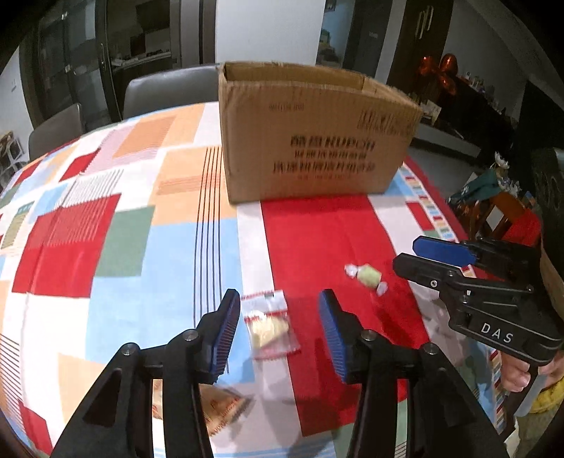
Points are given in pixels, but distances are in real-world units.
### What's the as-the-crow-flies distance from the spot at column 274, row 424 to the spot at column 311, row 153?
Approximately 267 millimeters.

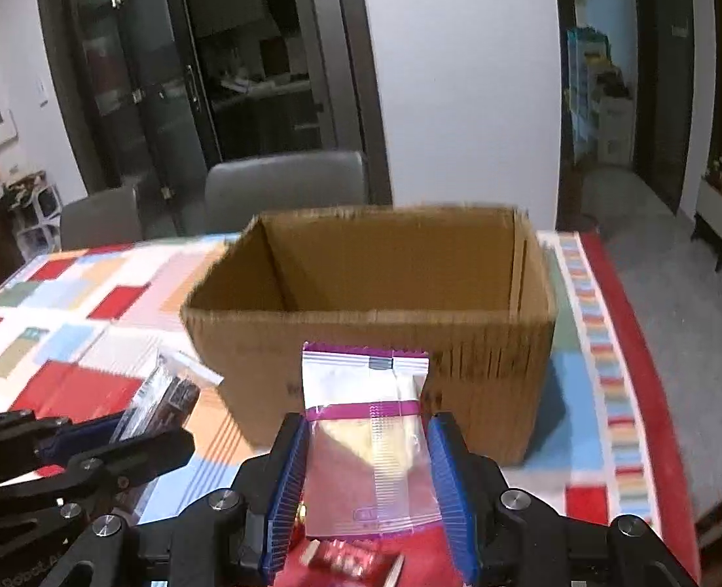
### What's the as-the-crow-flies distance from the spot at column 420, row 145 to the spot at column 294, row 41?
Approximately 2818 millimeters.

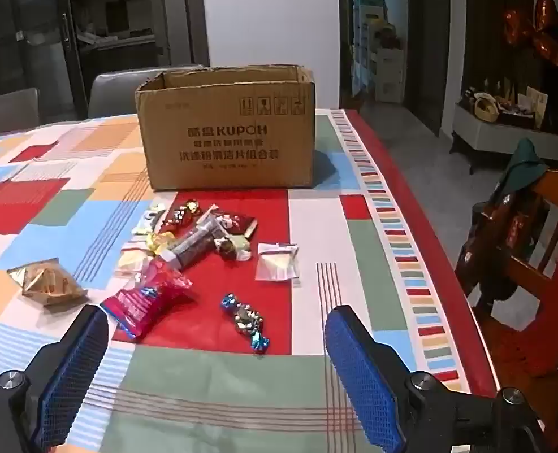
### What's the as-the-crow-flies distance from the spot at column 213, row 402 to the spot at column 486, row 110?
Approximately 2406 millimeters.

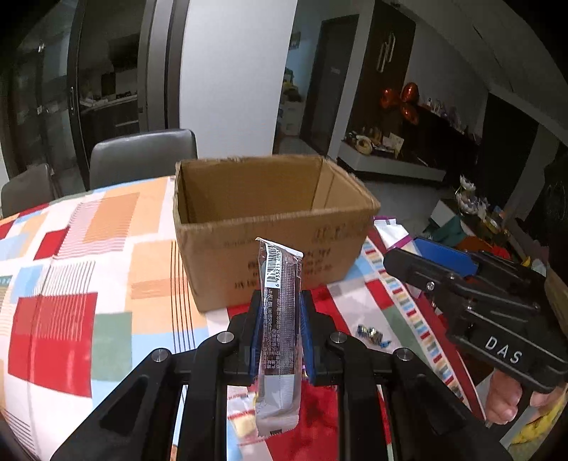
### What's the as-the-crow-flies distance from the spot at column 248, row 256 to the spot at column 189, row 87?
Approximately 1207 millimeters.

